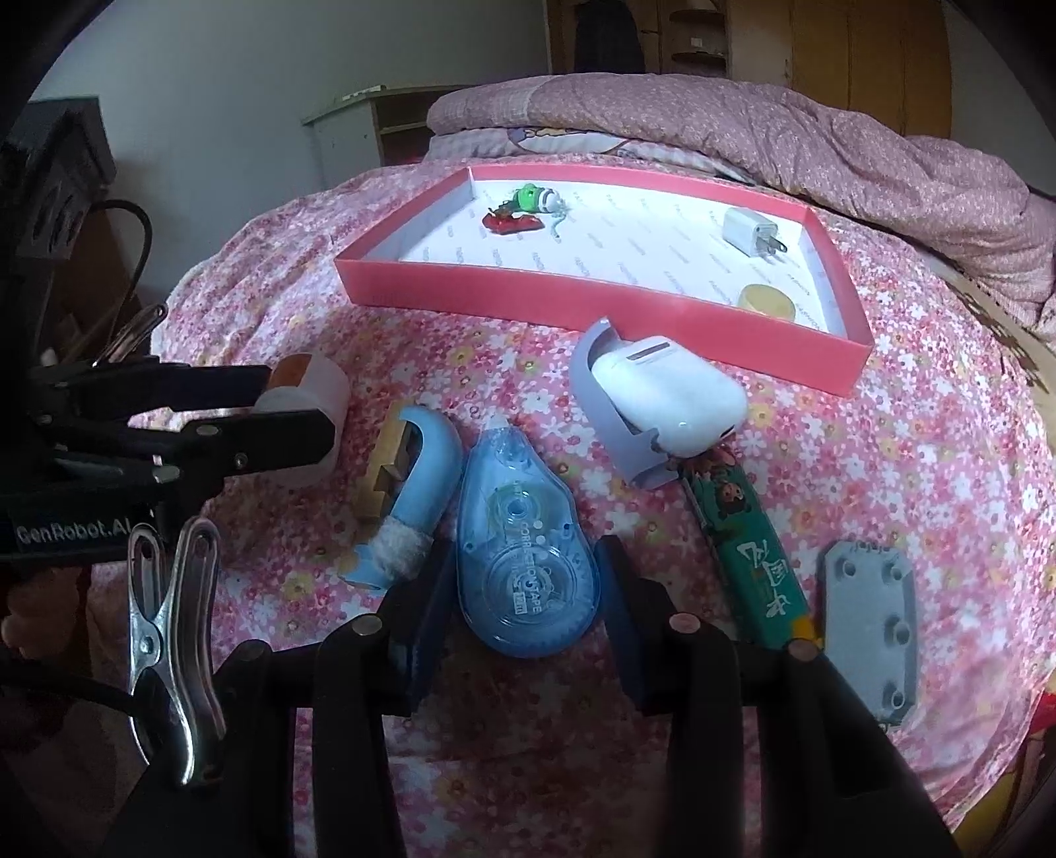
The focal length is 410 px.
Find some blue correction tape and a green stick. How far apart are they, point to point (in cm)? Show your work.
Blue correction tape: at (525, 561), depth ≈ 11.2 cm
Green stick: at (746, 542), depth ≈ 11.0 cm
Difference across the image ≈ 6.8 cm
Depth difference = 11.2 - 11.0 = 0.2 cm
Total distance = √(difference across the image² + depth difference²) = √(6.8² + 0.2²) = 6.8 cm
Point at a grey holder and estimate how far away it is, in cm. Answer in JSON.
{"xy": [602, 408], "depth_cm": 14.0}
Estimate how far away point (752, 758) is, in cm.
7.8
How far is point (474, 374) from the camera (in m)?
0.174
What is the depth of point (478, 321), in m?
0.197
